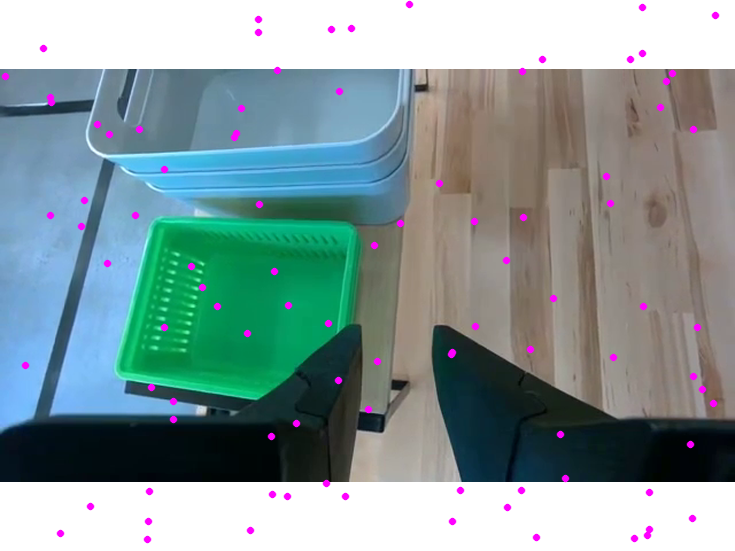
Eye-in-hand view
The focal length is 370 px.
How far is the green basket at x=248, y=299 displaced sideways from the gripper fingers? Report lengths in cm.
left 11.2
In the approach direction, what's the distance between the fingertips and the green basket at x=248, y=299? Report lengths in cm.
18.9
